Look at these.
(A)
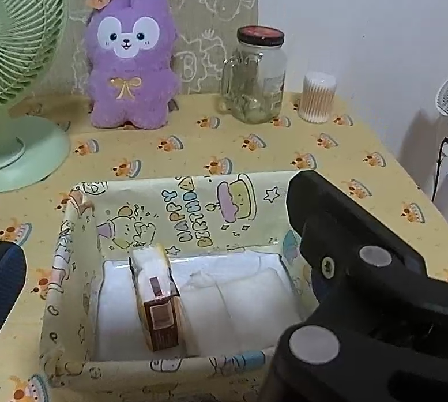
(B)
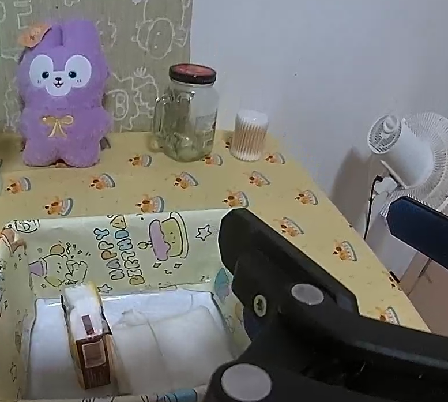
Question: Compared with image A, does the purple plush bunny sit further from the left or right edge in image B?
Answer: right

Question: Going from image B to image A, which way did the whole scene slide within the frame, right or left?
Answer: right

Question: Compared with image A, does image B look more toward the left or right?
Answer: right

